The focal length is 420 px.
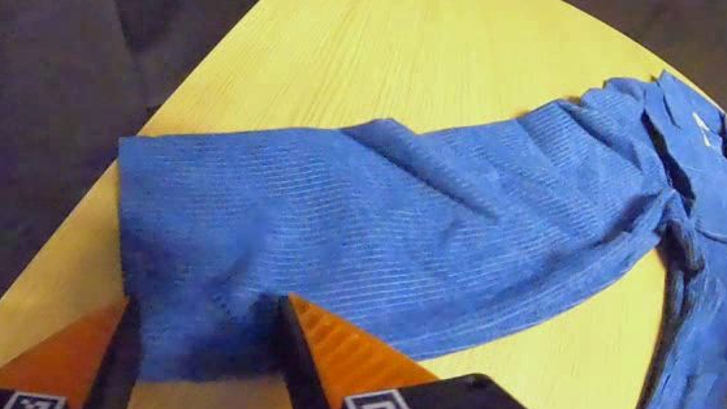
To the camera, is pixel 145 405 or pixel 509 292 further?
pixel 509 292

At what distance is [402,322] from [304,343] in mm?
61

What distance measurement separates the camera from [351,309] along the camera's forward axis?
166 millimetres

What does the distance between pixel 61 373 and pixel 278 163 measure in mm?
147

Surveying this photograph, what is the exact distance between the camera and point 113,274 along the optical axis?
0.145m

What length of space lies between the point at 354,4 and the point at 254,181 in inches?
9.75

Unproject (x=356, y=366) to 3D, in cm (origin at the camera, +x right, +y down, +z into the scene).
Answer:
(0.2, 5.0, 10.8)

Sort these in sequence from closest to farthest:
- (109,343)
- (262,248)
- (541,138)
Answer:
(109,343)
(262,248)
(541,138)

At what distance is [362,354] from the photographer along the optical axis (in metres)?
0.114

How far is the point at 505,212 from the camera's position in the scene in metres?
0.219

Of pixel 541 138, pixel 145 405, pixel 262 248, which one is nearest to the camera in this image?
pixel 145 405

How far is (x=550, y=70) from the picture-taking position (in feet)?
1.245

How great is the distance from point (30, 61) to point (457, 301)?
58.7 centimetres

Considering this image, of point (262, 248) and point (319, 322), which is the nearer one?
point (319, 322)

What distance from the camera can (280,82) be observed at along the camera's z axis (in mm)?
249

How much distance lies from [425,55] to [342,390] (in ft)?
0.971

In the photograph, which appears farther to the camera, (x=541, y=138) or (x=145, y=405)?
(x=541, y=138)

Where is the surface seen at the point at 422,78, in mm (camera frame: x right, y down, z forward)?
(49, -102, 298)

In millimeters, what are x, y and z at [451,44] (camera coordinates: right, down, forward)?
(89, -152, 343)

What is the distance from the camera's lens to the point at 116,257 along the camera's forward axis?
0.490 feet

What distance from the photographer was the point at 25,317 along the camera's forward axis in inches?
4.73

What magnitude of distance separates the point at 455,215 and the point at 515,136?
9.5cm

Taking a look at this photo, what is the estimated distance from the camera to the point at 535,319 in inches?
7.31
